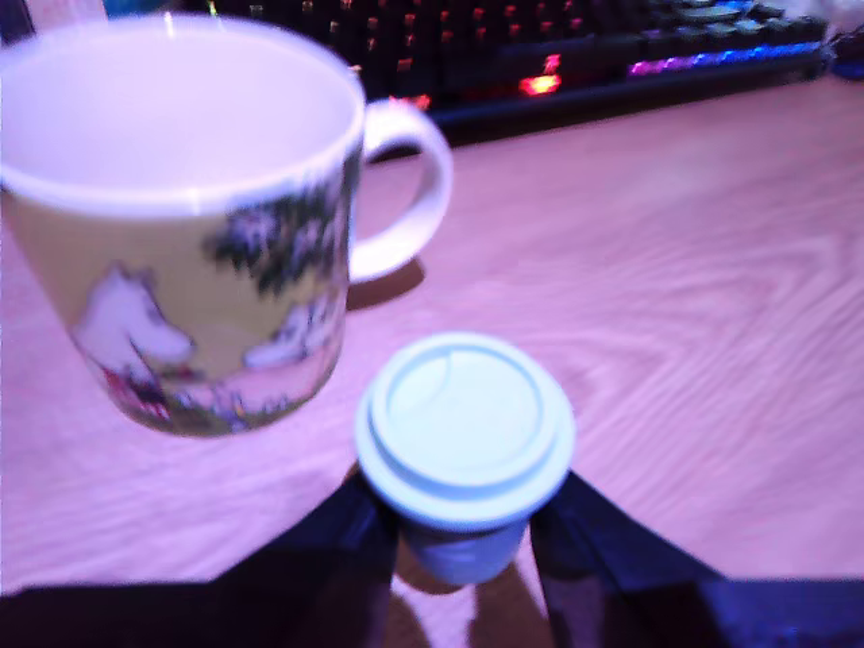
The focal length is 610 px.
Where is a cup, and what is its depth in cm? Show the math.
Position in the image: (466, 425)
Edge pixels: (402, 530), (520, 351)
Apparent size = √((520 - 402)² + (530 - 351)²) = 214 px
Real size ≈ 3.7 cm
Depth = focal length × real size / apparent size = 610 × 3.7 / 214 = 10.5 cm
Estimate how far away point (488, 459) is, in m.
0.095
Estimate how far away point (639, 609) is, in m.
0.067
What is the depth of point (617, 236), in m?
0.253
